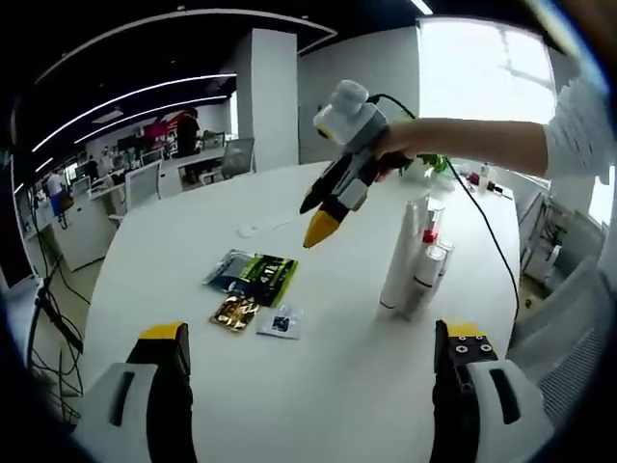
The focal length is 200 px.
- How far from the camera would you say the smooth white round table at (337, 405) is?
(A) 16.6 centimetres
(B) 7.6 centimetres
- A
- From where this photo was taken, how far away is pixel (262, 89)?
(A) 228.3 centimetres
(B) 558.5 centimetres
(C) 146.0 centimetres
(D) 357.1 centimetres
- A
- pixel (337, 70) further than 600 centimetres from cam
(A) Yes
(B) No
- B
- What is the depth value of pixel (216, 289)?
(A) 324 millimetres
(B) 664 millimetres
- A
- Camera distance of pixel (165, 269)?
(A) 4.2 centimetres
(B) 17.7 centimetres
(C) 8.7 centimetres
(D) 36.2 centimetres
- D
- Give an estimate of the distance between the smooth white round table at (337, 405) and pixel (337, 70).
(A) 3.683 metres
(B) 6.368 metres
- A
